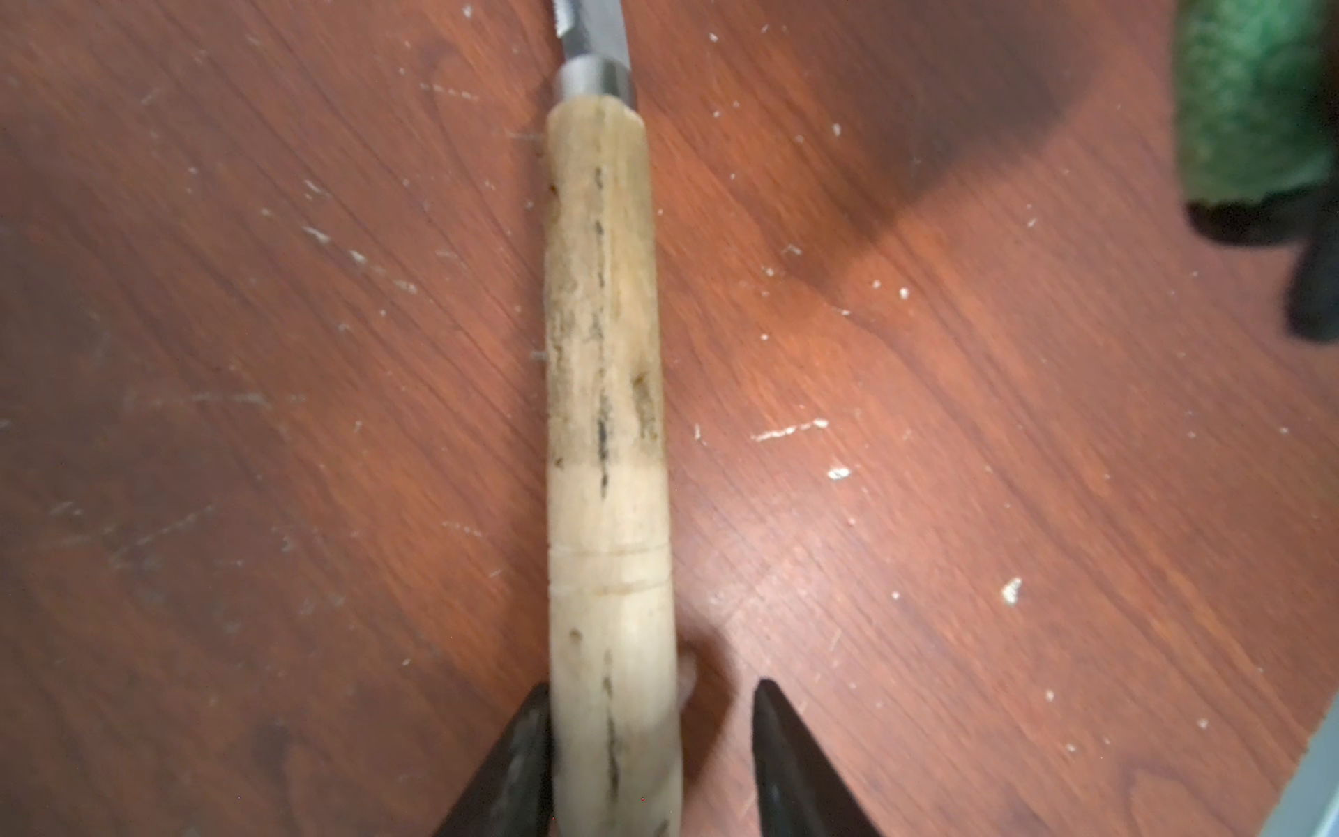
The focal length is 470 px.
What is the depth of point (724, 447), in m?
0.11
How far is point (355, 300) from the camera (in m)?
0.10
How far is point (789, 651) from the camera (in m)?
0.11
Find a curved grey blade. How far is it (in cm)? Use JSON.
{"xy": [593, 33], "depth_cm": 9.7}
